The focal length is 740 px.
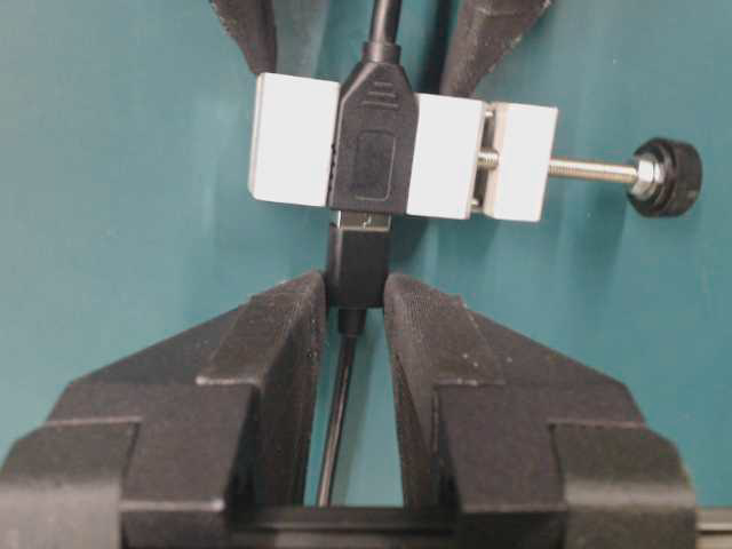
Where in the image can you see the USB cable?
(352, 276)

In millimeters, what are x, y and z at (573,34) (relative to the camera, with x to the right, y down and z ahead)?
(48, -57, 169)

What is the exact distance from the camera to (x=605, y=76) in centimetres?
17.2

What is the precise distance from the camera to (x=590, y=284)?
0.584 feet

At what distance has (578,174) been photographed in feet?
0.51

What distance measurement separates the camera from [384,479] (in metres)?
0.18

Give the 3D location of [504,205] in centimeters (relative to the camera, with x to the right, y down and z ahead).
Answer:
(2.8, -1.6, 14.6)

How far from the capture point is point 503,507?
0.214 ft

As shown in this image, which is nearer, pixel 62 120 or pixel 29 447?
pixel 29 447

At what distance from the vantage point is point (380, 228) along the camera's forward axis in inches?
6.40

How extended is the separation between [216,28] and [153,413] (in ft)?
0.34

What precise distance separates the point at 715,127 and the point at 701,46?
0.064ft

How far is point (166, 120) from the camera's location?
0.512 feet

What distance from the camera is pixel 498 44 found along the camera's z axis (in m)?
0.14

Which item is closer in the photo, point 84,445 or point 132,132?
point 84,445

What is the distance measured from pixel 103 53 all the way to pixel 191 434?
0.349 ft

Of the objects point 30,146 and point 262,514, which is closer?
point 262,514

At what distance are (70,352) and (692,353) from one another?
0.15 metres
